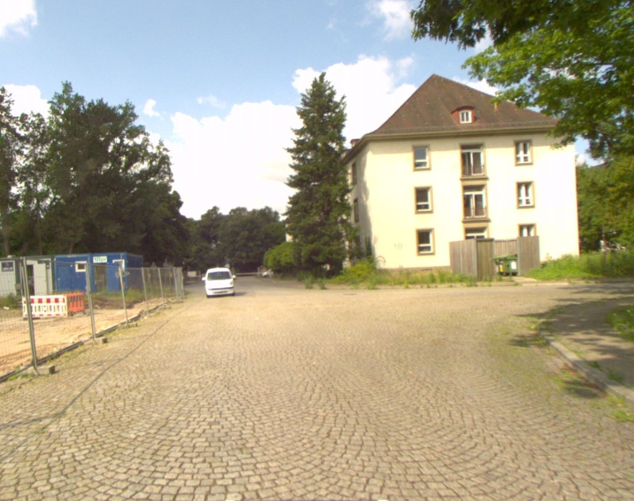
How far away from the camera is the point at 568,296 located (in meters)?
19.6

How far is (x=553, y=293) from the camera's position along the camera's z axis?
2133cm

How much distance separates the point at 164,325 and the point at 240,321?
2.57 m

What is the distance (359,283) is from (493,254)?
28.9 feet

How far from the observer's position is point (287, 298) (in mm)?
23715

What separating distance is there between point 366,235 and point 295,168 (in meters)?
8.90

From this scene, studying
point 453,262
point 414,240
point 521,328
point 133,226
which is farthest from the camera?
point 133,226

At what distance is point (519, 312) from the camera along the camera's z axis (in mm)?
15404

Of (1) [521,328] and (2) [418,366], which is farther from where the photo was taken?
(1) [521,328]

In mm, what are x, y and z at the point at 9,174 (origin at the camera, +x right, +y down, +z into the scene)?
(-35572, -8895, 47129)

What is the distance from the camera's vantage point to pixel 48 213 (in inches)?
1760

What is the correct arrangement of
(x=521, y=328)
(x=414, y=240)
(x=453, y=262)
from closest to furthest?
(x=521, y=328)
(x=453, y=262)
(x=414, y=240)

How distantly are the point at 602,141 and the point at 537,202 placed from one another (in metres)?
28.7

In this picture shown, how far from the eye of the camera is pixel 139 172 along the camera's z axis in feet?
197

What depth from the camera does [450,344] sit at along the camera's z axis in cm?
983

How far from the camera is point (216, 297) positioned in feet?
91.4

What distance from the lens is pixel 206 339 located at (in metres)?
11.0

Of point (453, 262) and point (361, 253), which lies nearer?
point (453, 262)

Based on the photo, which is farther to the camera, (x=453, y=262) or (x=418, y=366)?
(x=453, y=262)

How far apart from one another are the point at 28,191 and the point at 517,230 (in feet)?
162

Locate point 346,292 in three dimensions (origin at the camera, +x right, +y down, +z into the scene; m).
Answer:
(1.43, 2.55, 28.02)

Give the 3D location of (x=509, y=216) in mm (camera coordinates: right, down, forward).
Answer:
(15165, -2676, 41620)

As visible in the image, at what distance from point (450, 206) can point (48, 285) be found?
31903 mm
